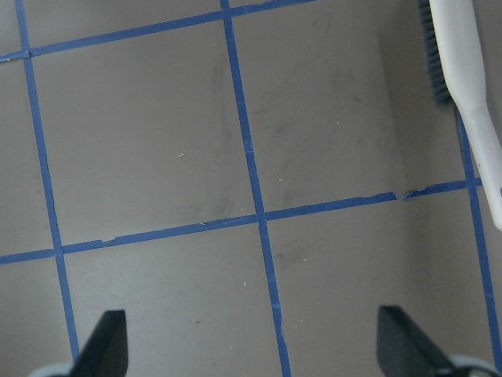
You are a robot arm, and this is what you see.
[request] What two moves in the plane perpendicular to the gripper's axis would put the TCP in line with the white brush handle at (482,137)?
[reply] Right by 24.2 centimeters; up by 6.4 centimeters
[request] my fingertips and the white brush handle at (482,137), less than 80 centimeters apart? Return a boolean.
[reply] True
